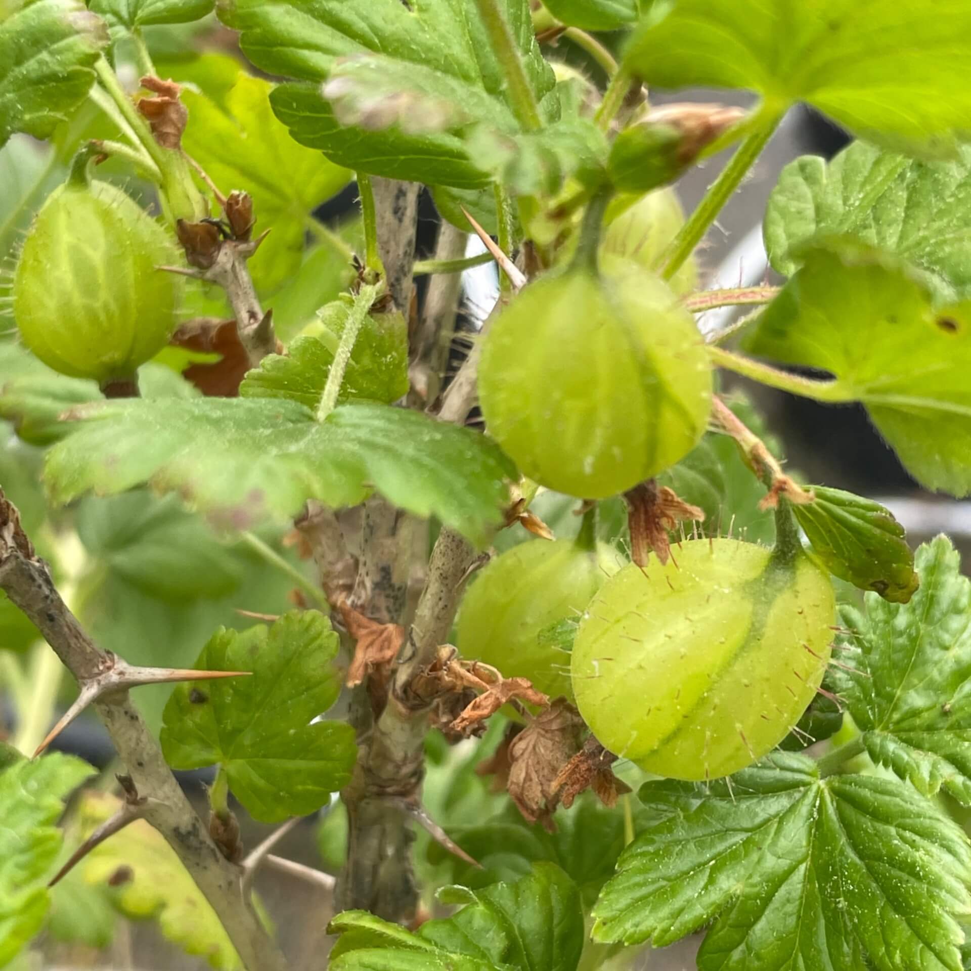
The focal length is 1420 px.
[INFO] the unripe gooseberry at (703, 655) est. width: 17 mm
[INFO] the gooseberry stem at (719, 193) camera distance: 98 mm
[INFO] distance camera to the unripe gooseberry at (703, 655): 105 mm
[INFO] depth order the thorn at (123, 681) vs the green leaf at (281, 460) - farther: The thorn
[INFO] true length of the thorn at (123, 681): 18 mm
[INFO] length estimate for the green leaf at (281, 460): 30 mm
